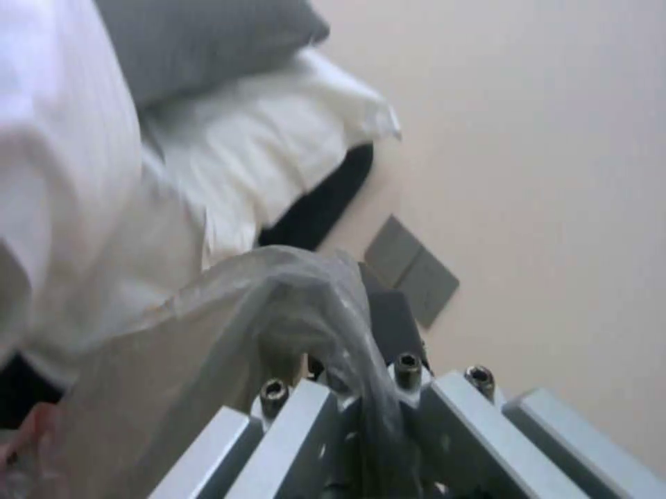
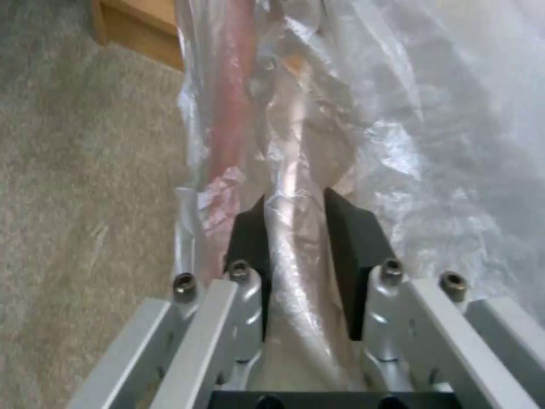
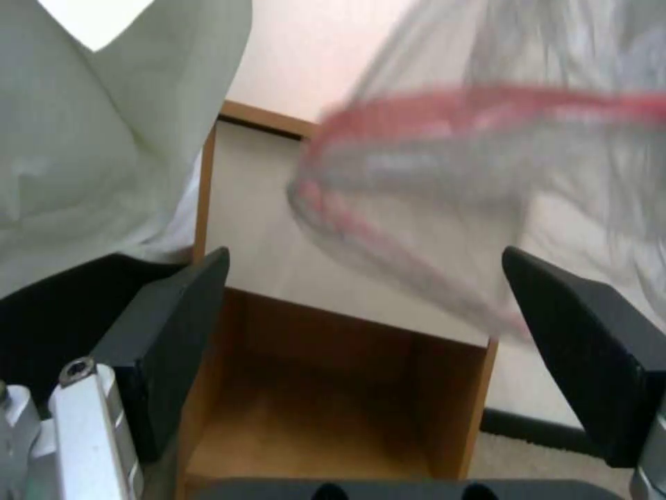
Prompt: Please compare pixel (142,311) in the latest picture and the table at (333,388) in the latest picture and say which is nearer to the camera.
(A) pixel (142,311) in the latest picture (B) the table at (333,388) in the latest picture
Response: A

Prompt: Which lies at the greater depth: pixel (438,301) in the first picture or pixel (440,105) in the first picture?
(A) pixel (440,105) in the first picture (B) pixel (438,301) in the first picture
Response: A

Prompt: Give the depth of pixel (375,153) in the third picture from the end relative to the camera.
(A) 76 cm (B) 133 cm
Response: A

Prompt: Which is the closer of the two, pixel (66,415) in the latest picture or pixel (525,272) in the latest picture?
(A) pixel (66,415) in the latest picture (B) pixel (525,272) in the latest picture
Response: A

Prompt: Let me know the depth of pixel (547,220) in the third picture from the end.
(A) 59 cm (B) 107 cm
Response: A

